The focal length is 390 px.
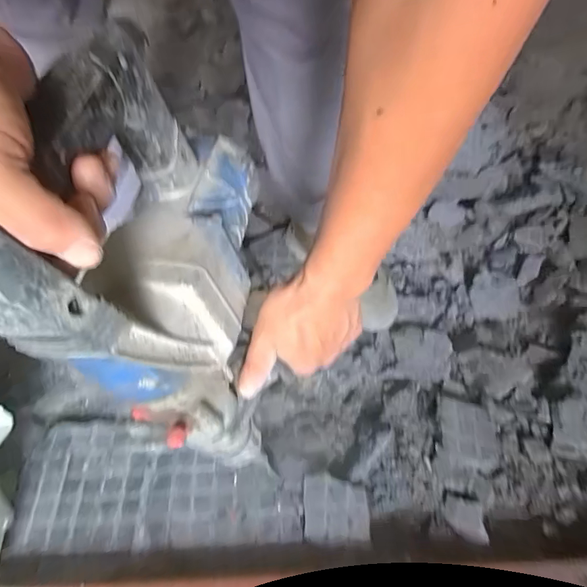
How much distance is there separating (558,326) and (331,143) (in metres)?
0.469

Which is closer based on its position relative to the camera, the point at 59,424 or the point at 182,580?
the point at 182,580

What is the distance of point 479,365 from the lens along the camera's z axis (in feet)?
1.967

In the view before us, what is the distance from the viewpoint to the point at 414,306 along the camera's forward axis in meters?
0.655

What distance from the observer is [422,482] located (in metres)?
0.522

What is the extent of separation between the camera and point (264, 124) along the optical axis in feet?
1.916

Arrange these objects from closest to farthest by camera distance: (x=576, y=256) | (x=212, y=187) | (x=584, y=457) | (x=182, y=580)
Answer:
(x=212, y=187), (x=182, y=580), (x=584, y=457), (x=576, y=256)

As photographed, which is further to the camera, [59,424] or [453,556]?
[59,424]

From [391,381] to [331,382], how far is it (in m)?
0.092

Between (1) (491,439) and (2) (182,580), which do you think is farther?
(1) (491,439)

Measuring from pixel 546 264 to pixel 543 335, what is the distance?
142 mm

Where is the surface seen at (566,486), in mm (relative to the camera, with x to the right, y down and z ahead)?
(369, 261, 526)

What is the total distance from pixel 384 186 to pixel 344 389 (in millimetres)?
421

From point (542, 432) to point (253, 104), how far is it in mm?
635

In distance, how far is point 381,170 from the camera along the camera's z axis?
21.5 cm

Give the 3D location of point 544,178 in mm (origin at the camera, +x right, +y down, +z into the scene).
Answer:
(515, -236, 801)

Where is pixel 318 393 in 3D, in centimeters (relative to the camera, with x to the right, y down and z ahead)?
(3.9, 15.3, 59.5)

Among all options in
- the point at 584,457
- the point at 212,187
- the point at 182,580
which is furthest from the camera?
the point at 584,457

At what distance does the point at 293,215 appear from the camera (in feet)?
2.204

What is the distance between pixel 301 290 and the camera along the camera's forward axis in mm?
311

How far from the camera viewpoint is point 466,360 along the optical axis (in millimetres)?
604

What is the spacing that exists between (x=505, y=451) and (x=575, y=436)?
0.099 metres

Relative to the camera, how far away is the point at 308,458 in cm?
53.2
